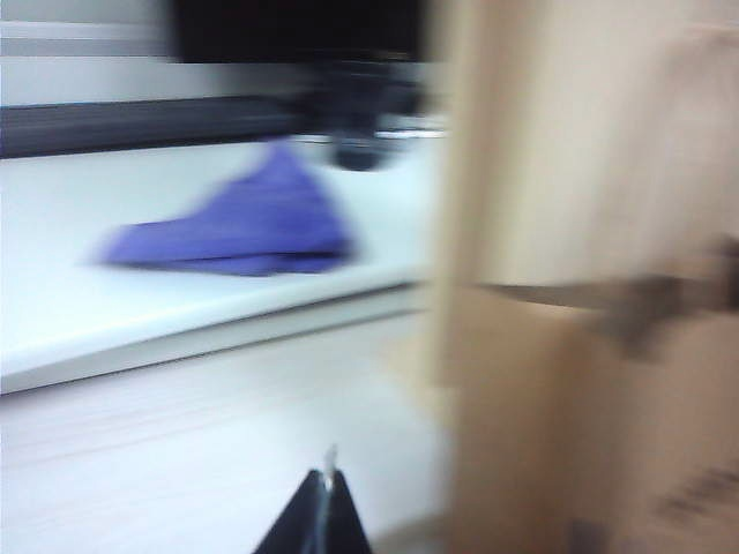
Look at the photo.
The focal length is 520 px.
### if the hand moves 0.46 m straight ahead, does it still fall short of the white platform at 71,306
No

### How far are the fingers' ends from the purple cloth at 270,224?
0.285 m

### Give the horizontal offset in the image from the fingertips to the white platform at 71,306.
Left by 0.177 m

